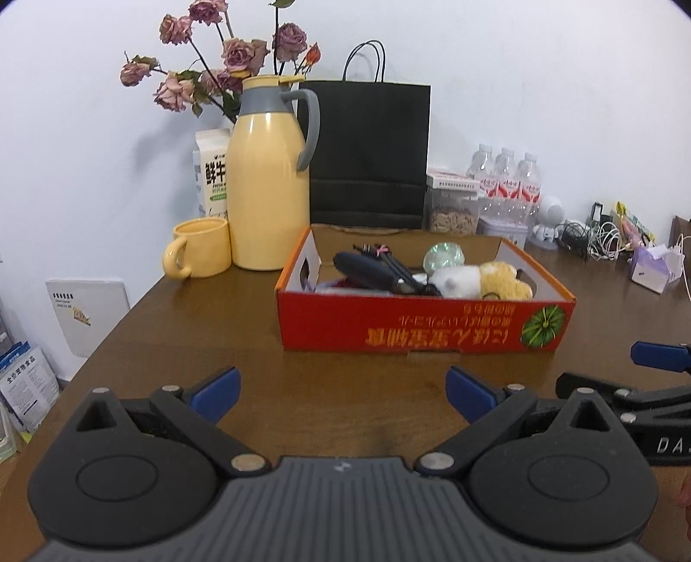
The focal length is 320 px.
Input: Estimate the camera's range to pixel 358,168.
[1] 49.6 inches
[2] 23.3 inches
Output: 2
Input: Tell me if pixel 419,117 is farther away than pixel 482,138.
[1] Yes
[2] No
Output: 2
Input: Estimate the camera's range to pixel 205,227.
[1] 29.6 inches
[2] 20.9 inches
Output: 2
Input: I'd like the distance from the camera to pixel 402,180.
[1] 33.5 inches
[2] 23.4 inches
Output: 2
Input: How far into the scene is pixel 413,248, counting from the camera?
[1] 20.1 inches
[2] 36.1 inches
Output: 1
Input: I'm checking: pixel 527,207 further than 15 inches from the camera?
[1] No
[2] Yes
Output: 2
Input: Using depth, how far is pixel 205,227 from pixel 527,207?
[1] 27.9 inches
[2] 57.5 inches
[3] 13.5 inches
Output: 1
